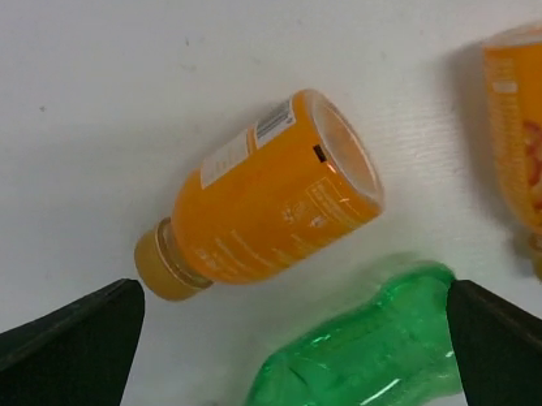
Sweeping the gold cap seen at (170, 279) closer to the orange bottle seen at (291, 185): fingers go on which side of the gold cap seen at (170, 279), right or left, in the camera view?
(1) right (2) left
(2)
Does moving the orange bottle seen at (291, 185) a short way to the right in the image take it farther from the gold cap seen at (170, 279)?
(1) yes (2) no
(1)
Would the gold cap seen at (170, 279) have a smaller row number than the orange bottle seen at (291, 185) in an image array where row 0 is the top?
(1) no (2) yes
(1)
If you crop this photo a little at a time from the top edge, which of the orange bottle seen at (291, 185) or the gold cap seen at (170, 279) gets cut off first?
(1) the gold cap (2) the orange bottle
(2)
